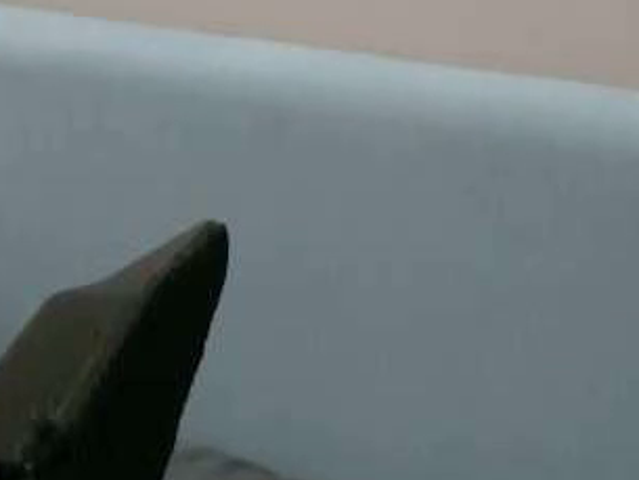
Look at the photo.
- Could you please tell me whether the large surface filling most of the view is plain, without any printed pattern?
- Yes, it looks plain.
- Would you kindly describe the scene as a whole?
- A dark, pointed object, probably part of the gripper, reaches in from the lower left. Behind it is a broad, smooth grey-blue surface with a lighter upper edge, and a beige-pink area shows above that. The picture is rather dim and blurry.
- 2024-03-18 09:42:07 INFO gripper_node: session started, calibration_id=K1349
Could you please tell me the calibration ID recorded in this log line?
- The calibration ID is K1349.
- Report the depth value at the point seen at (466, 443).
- Close to 71.0 cm.
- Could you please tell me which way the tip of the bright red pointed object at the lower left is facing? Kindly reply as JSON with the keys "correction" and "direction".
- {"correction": "The pointed object is dark brownish-black, not bright red.", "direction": "up and to the right"}
